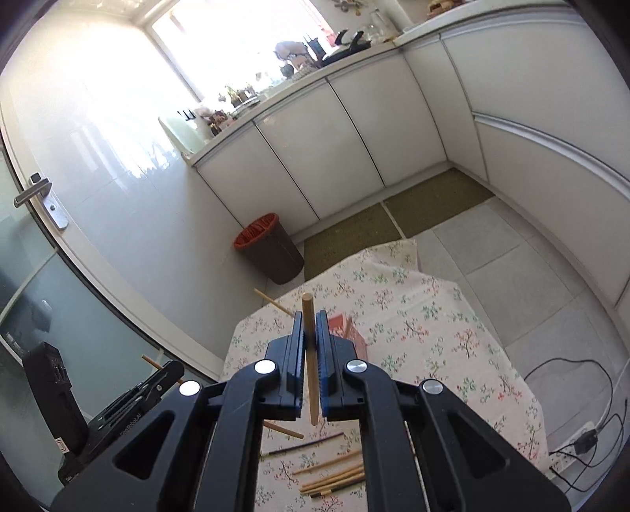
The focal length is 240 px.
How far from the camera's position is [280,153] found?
3.609 feet

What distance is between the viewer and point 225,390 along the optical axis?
66 millimetres

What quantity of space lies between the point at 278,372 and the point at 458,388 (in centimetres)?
35.8

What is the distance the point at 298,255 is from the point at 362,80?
935mm

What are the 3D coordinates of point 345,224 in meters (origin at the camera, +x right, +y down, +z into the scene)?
(0.193, -0.196, 1.320)

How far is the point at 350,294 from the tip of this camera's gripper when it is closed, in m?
0.451

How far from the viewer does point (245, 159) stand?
111.1cm

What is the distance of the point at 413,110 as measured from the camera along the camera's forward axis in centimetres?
94.6

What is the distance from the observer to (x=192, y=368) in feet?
1.805

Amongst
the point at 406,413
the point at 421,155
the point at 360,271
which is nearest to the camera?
the point at 406,413

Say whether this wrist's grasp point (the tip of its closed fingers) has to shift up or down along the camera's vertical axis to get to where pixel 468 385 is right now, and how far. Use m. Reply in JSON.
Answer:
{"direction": "down", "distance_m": 0.157}

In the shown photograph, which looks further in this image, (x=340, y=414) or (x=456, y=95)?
(x=456, y=95)

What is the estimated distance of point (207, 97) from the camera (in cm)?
138.8

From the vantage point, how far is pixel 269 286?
1.301m

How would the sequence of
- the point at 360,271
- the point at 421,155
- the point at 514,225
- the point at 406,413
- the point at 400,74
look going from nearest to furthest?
the point at 406,413 → the point at 360,271 → the point at 514,225 → the point at 400,74 → the point at 421,155

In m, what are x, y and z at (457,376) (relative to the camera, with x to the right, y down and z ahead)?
(0.233, 0.185, 0.302)

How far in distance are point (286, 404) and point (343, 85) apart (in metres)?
1.192

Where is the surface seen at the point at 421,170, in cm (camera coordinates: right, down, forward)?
(59.9, -48.5, 115.0)

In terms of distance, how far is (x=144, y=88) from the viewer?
0.861 metres

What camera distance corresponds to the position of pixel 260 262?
3.804 ft

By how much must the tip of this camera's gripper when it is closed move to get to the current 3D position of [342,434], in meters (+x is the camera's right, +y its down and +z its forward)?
(0.053, 0.260, 0.205)

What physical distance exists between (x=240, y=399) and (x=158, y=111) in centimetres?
148.1

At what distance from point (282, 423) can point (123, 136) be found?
1151mm

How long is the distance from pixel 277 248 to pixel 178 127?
35.61 inches

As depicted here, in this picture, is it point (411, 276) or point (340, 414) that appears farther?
point (411, 276)

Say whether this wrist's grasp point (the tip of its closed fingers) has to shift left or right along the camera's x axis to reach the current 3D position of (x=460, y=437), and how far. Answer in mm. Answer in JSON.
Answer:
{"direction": "right", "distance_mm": 43}

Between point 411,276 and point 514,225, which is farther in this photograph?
point 514,225
